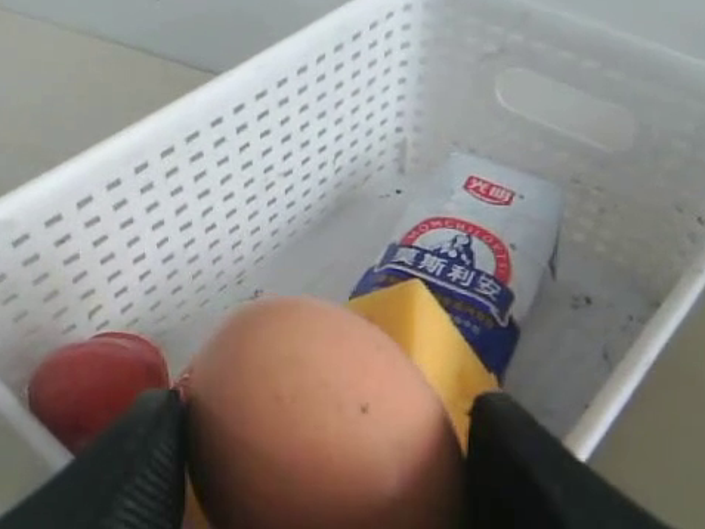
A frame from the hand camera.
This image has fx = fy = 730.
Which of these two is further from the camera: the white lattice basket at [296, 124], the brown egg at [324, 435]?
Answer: the white lattice basket
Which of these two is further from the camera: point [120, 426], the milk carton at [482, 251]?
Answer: the milk carton at [482, 251]
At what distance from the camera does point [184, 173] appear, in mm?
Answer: 222 mm
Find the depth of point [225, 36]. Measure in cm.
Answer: 36 cm
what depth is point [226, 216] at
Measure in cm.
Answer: 25 cm
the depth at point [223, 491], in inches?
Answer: 4 in
